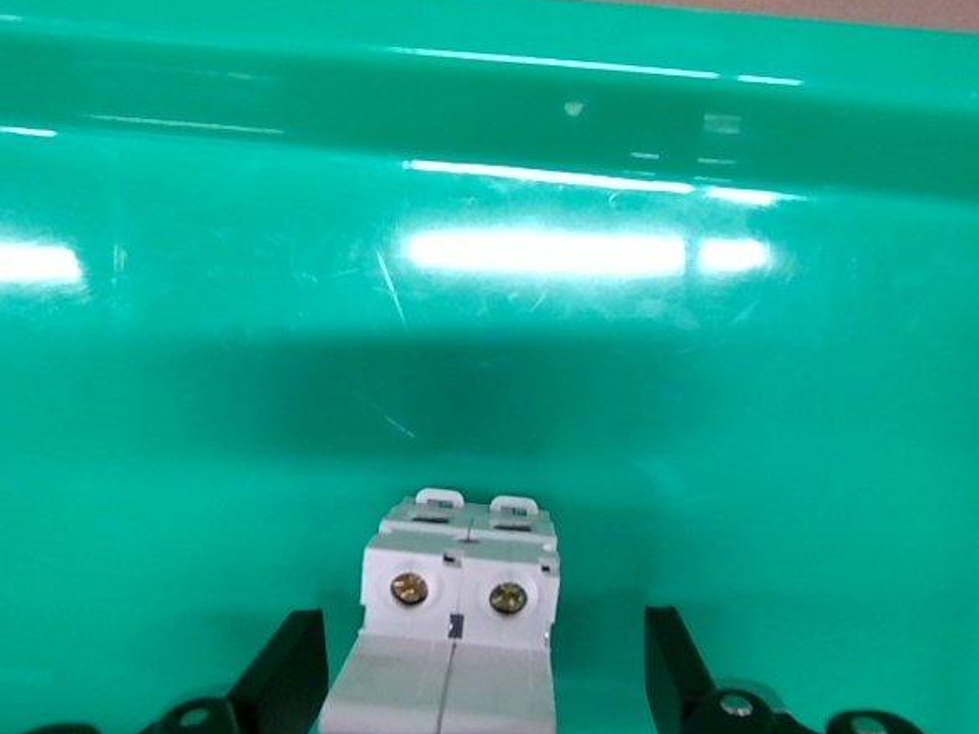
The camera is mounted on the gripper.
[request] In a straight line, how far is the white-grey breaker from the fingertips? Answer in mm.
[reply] roughly 50 millimeters
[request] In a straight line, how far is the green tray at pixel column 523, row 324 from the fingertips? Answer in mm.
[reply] roughly 77 millimeters
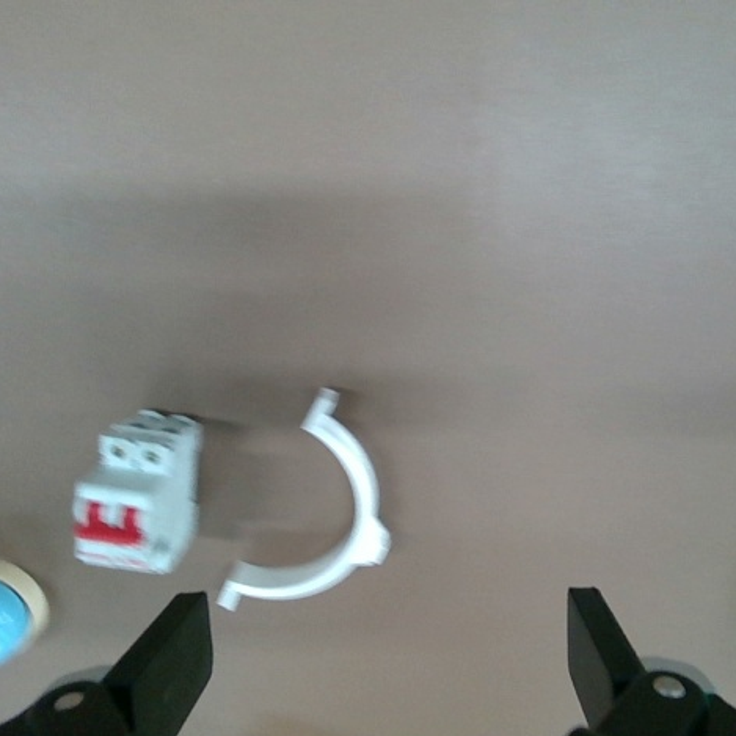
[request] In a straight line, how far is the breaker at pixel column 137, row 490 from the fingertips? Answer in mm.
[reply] roughly 191 millimeters
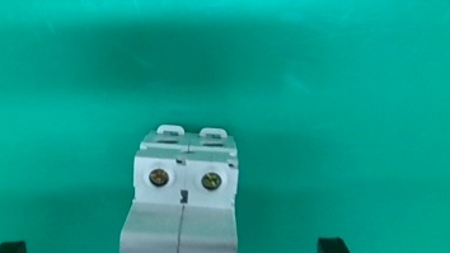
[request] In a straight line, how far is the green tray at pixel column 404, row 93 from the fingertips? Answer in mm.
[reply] roughly 114 millimeters
